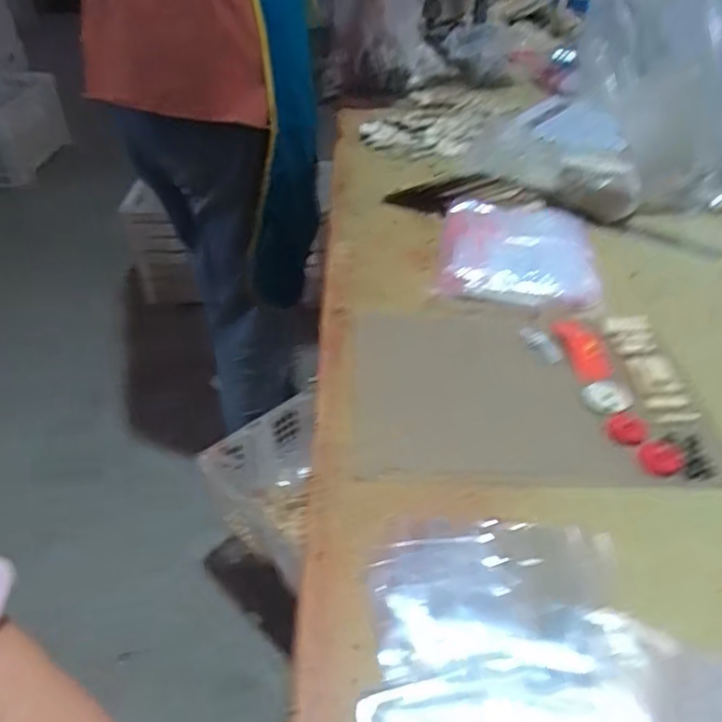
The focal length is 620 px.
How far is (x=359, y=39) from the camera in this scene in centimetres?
143.6

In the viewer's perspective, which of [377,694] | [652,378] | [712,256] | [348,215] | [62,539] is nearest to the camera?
[377,694]

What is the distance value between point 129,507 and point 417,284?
1074 mm

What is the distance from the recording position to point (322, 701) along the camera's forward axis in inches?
12.80

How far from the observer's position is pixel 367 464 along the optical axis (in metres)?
0.455

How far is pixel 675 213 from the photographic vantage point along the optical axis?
0.812 metres

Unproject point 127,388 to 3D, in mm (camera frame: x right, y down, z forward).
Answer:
(-764, 90, 2018)

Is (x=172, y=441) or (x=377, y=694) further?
(x=172, y=441)

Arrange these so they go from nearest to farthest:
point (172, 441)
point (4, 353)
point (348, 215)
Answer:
point (348, 215) → point (172, 441) → point (4, 353)

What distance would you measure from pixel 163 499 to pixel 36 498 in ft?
1.014

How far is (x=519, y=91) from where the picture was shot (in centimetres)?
146.8

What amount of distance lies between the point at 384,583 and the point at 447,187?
0.596 metres

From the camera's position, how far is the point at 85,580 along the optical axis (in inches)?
53.48

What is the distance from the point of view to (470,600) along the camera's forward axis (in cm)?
36.6

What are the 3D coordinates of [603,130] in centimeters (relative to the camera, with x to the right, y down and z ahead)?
(42.6, -40.5, 108.3)

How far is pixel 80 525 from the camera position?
1433 millimetres

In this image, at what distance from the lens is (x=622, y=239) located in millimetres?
764

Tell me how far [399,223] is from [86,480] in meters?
1.084

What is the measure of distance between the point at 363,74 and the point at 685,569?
1.394 meters

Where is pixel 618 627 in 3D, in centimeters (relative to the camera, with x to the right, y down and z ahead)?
(14.3, 14.9, 34.3)

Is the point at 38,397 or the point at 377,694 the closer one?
the point at 377,694

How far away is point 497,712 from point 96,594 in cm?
124.7

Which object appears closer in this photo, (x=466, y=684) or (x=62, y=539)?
(x=466, y=684)
